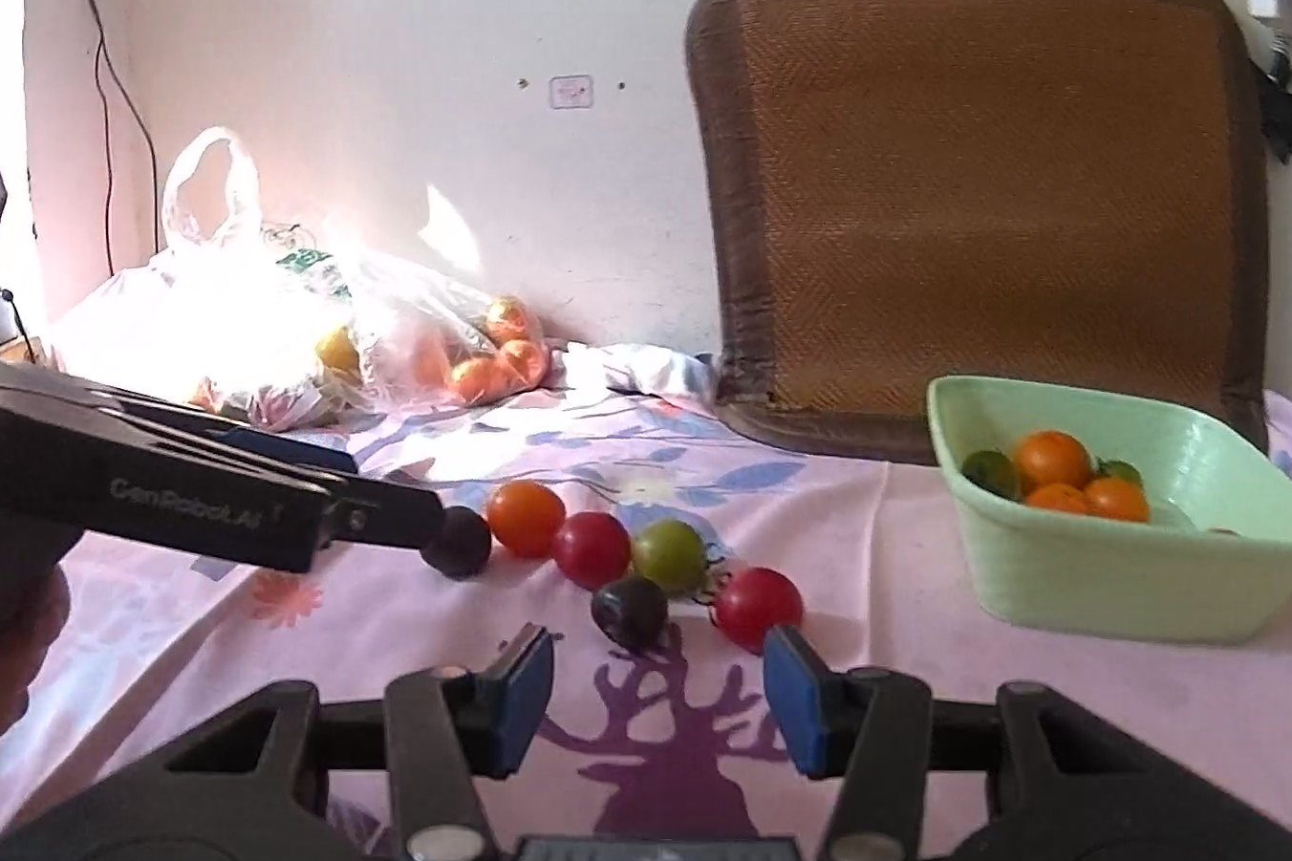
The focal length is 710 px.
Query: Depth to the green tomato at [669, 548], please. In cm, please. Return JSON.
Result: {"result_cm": 25.1}
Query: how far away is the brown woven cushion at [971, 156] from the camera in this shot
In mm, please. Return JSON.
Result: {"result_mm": 367}
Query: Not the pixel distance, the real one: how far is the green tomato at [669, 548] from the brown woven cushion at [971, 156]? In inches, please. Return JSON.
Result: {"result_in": 12.1}
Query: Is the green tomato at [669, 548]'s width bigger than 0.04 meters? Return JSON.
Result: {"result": false}
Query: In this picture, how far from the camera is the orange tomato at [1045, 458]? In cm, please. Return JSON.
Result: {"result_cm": 29.9}
